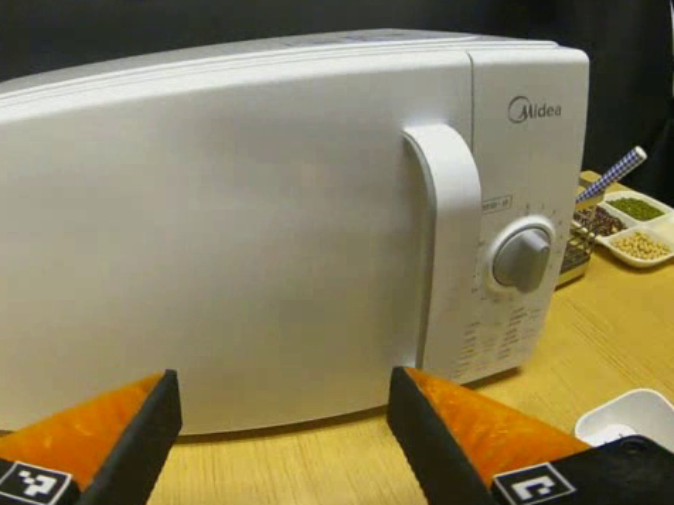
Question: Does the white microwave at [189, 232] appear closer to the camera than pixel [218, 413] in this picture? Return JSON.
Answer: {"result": true}

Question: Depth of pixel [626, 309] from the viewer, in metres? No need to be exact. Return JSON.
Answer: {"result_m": 0.35}

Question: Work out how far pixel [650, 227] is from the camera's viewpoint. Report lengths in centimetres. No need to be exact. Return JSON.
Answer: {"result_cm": 45}

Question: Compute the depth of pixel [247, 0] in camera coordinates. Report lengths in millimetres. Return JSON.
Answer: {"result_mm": 482}

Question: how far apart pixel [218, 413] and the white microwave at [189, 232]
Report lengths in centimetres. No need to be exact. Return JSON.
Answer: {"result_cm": 14}

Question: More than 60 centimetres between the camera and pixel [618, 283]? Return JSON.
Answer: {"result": false}

